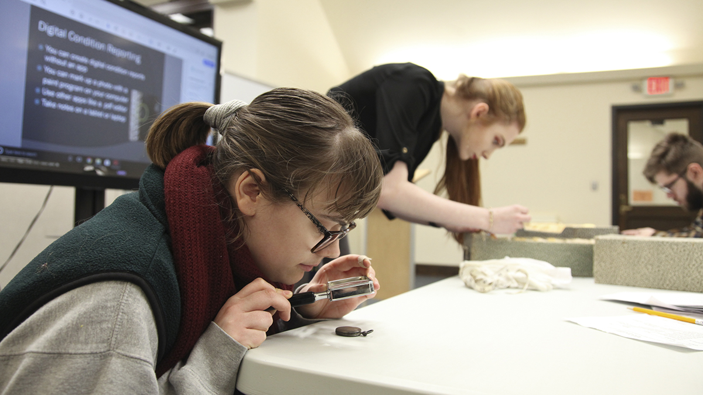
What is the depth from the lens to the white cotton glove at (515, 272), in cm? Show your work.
Opposite edges: (459, 276), (571, 274)
True span across the view ≈ 28.0 cm
Span in pixels = sqrt((571 - 459)^2 + (276 - 274)^2) = 112 px
Focal length ≈ 440 px
Depth = focal length * true span / span in pixels = 440 * 28.0 / 112 = 110.0 cm
